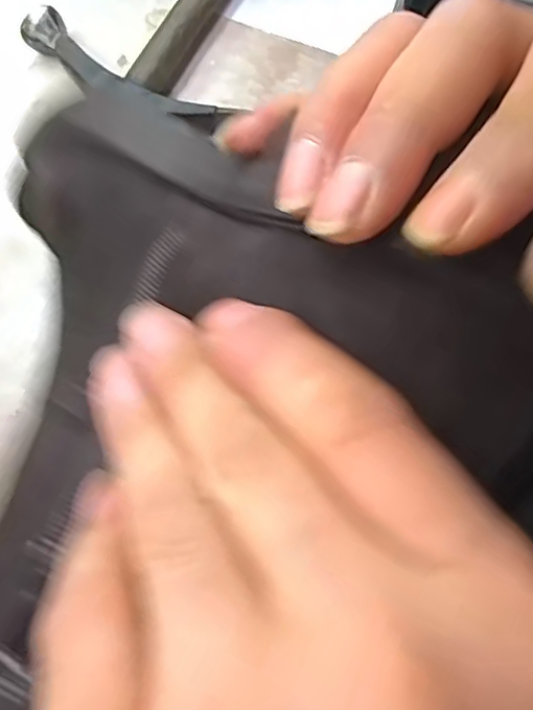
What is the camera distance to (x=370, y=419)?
0.391 ft

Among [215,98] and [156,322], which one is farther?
[215,98]

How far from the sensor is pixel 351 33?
1.311 ft

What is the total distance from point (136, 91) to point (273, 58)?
91 millimetres

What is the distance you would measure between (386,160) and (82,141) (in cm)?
14.1

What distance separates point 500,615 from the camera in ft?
0.33

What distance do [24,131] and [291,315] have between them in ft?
0.73

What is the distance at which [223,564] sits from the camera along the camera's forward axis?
116mm

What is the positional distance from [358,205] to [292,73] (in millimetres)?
299

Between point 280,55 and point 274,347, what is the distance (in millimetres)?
322

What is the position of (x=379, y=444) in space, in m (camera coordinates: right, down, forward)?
(0.020, 0.016, 0.117)

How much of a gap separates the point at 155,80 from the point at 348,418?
32.6cm

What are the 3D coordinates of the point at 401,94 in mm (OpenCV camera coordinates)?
(27, -53, 125)

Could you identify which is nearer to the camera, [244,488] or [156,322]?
[244,488]

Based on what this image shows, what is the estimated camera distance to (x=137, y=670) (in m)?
0.11

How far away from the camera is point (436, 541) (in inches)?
4.20

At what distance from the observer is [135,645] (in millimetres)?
114

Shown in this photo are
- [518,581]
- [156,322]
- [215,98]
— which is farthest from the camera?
[215,98]

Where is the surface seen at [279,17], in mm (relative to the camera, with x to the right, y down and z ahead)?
(9, -222, 406)

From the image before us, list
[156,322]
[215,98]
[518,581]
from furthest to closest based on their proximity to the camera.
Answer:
[215,98] → [156,322] → [518,581]

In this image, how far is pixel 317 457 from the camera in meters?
0.12

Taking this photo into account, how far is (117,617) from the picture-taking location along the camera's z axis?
0.390 ft
